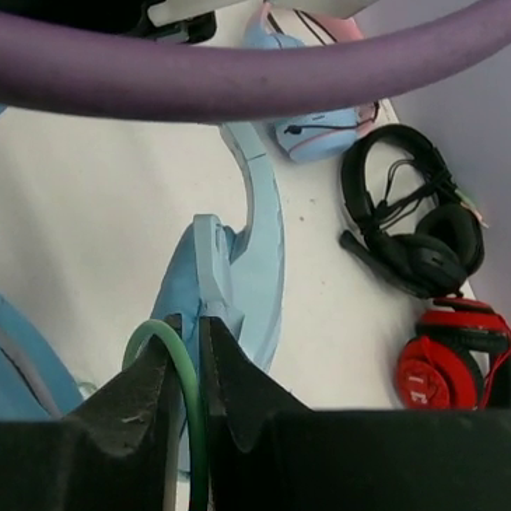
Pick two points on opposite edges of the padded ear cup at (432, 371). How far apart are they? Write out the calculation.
Actual size ≈ 7.8 cm
Edge pixels: (398, 371), (480, 373)
Size in the image = √((480 - 398)² + (373 - 371)²) = 82 px
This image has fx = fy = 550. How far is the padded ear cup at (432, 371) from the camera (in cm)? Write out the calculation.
Distance = focal length × actual size / size in the image = 550 × 7.8 / 82 = 52.3 cm
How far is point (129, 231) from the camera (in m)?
0.481
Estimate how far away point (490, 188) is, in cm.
62.0
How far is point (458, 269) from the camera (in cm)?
57.8
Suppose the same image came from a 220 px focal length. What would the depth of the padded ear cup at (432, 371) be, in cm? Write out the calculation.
Distance = focal length × actual size / size in the image = 220 × 7.8 / 82 = 20.9 cm
